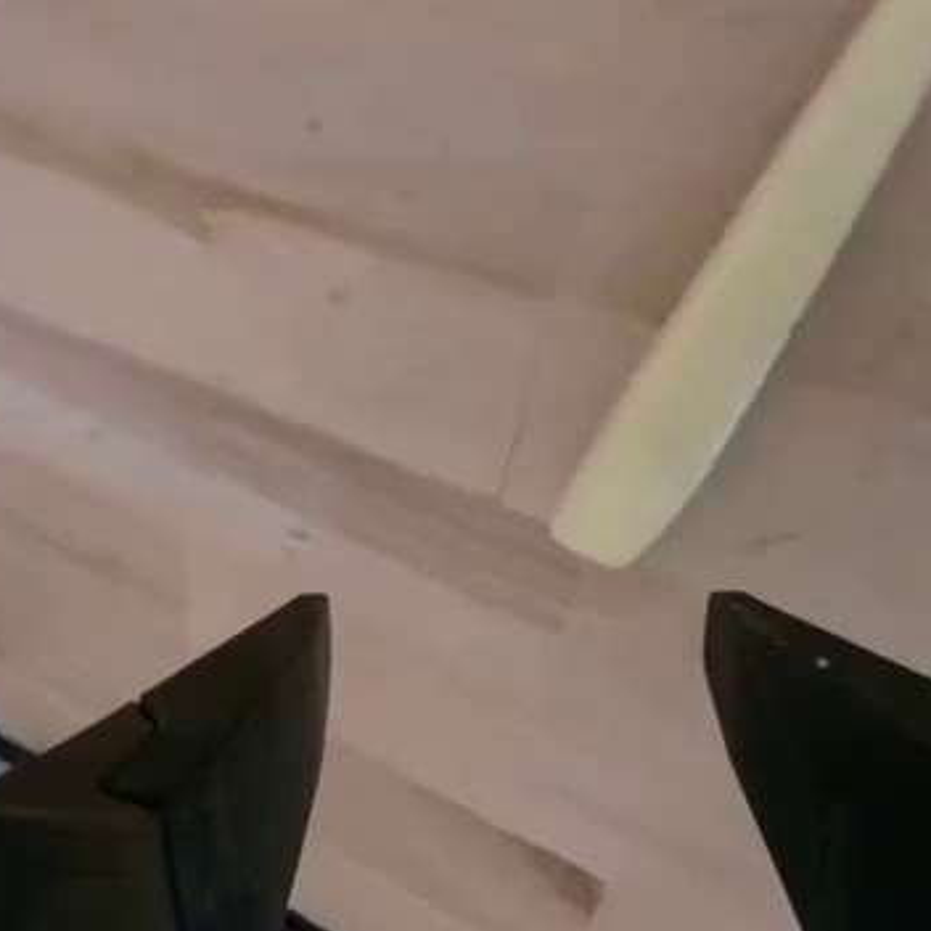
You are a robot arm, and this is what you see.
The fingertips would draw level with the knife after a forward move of 3.9 centimetres.
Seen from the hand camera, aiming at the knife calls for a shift up.
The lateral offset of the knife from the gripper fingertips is 4.0 centimetres to the right.
